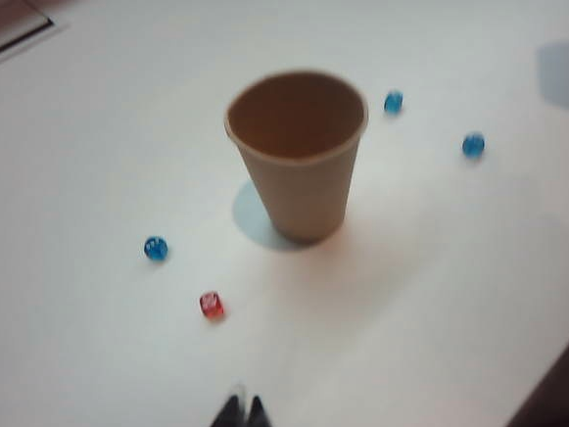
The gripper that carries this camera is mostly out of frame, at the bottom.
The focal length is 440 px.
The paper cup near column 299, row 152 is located 22 centimetres from the end effector's fingertips.
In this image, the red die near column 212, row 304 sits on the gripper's left.
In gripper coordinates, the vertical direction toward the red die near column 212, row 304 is down.
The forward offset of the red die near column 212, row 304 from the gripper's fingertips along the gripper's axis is 15 centimetres.
